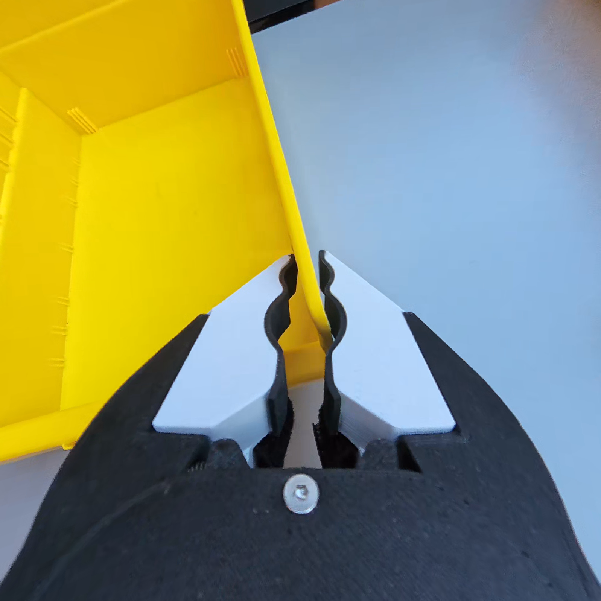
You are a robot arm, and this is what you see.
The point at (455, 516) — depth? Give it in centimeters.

~4.9 centimeters

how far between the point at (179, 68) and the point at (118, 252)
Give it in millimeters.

~170 millimeters

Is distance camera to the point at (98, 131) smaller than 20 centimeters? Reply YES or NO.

NO

